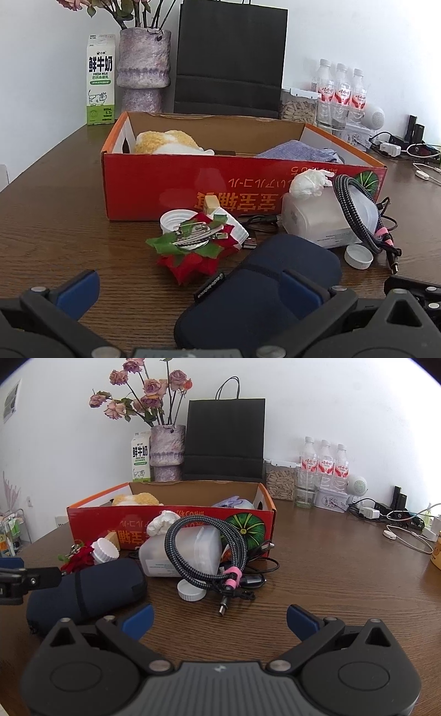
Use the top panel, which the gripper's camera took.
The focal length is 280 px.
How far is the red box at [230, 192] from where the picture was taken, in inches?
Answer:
About 10.8 in from the camera.
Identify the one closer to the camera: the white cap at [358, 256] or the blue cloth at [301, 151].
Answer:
The white cap.
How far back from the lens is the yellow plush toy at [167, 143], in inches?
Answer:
13.4 in or so.
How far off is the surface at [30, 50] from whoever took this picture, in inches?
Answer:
About 24.7 in.
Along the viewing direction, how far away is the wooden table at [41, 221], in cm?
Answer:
24.5 cm, roughly.
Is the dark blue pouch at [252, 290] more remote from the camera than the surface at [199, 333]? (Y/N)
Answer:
Y
